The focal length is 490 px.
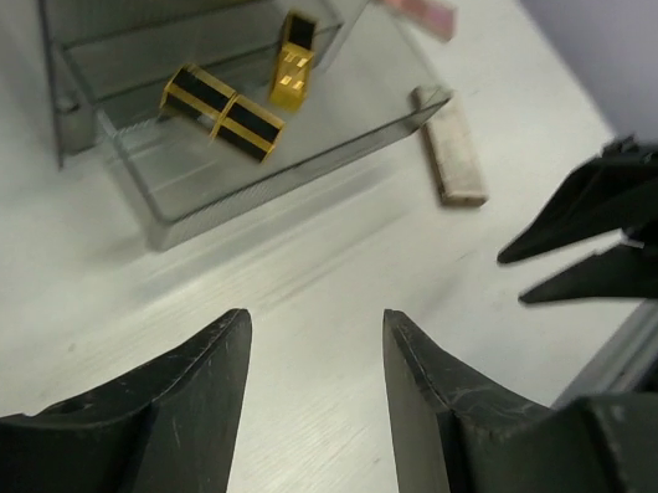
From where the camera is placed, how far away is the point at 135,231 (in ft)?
1.098

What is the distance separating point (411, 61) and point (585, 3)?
32.2cm

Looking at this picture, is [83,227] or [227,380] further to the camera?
[83,227]

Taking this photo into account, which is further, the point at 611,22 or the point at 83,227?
the point at 611,22

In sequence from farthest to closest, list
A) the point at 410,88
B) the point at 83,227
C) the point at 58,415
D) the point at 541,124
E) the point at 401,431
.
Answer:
the point at 541,124 → the point at 410,88 → the point at 83,227 → the point at 401,431 → the point at 58,415

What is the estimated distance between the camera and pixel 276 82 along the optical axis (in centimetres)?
33.7

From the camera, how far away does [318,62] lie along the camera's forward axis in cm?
45.7

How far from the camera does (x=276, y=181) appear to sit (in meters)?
0.296

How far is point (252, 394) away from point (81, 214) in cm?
16.6

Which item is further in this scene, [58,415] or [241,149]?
[241,149]

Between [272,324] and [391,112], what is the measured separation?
0.822 ft

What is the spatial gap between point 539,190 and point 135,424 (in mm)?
540

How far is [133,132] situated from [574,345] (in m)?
0.438

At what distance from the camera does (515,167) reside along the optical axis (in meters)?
0.531

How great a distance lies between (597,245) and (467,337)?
234mm

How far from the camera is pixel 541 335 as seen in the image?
456 mm

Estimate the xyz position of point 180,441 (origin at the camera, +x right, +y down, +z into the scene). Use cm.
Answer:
(-2.6, 3.4, 8.4)

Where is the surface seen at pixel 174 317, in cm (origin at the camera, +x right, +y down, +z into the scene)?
(-10.3, 4.7, 32.5)

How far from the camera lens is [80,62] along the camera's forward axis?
0.252 meters

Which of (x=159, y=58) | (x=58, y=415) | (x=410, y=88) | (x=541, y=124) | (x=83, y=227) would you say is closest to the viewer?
(x=58, y=415)

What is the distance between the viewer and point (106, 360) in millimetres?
298

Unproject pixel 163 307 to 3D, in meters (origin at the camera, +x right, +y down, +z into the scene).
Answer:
(-0.110, 0.041, 0.324)

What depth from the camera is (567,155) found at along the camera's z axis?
580mm
